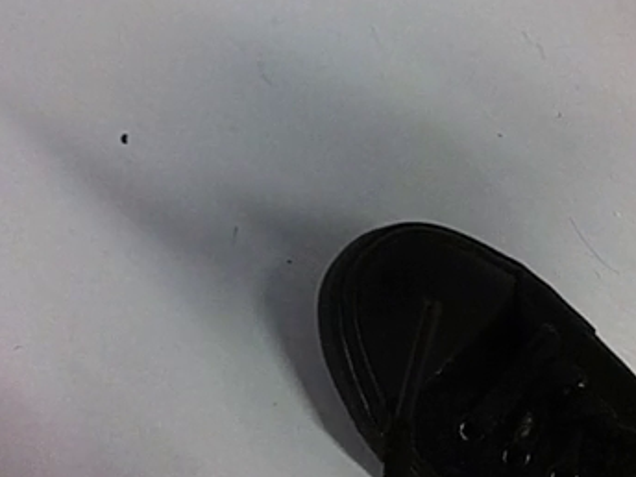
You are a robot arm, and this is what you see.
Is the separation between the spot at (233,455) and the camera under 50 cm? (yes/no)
Yes.

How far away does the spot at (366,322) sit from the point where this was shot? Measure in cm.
19.4 cm.

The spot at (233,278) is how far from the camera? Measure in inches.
9.4 in.

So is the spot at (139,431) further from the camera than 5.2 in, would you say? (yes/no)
Yes.

